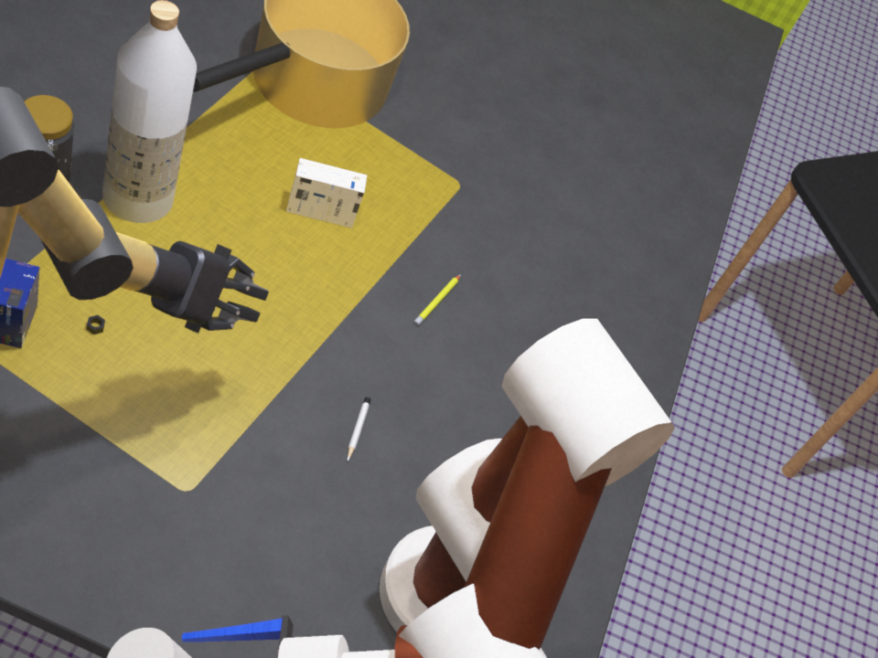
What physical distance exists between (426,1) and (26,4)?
0.592 m

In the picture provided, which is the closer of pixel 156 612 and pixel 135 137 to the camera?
pixel 156 612

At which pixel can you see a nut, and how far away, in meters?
[98,321], 1.570 meters

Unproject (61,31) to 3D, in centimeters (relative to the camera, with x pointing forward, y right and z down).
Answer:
(182.5, -51.1, -40.3)

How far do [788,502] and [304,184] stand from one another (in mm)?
1343

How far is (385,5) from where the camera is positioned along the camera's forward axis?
1887mm

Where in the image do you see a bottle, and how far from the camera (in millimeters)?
(148,119), 1527 millimeters

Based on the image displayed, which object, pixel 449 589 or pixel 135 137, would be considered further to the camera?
pixel 135 137

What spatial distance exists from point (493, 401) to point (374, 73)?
47.4 centimetres

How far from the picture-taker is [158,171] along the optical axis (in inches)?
63.15

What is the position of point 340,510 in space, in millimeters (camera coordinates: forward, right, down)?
(1518, -111, 205)

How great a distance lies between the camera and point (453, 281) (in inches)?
68.75

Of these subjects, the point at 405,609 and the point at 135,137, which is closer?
the point at 405,609

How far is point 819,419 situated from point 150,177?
164.2cm

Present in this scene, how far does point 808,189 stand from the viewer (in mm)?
2444

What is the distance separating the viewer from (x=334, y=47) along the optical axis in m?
1.944

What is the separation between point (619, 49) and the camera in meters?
2.124

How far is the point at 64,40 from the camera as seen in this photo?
71.51 inches

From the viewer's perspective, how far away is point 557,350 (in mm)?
1181
